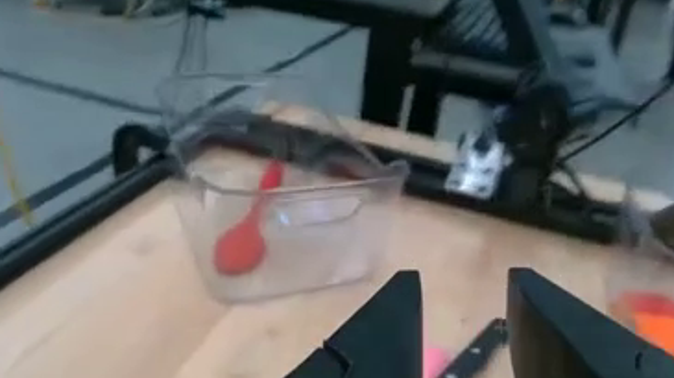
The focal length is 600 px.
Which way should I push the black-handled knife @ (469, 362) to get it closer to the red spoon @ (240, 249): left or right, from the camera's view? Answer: Left.
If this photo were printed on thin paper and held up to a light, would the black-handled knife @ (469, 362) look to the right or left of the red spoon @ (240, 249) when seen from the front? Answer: Right.
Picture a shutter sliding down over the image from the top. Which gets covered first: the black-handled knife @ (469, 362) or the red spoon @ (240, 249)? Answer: The red spoon.
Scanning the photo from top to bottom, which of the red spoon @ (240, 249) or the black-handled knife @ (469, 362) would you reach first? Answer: The red spoon.
